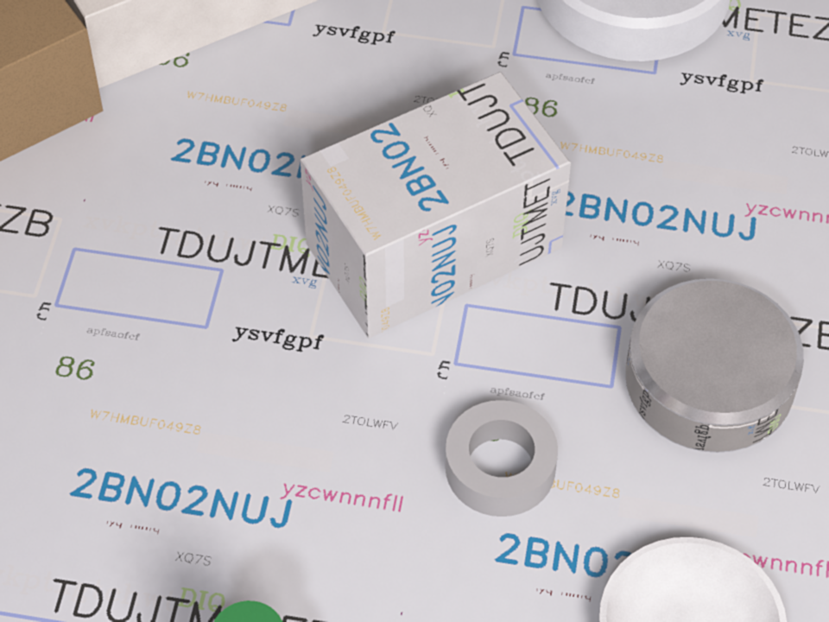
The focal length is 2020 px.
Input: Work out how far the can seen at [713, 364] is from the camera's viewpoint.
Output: 98.0 cm
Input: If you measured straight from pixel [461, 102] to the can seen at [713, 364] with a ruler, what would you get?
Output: 18.4 cm
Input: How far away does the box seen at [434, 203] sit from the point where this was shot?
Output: 98.4 cm
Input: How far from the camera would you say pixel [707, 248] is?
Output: 106.1 cm
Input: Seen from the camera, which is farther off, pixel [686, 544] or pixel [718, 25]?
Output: pixel [718, 25]
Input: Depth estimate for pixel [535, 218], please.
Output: 102.3 cm
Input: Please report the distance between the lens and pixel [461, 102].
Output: 102.0 cm
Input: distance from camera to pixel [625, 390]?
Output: 101.3 cm
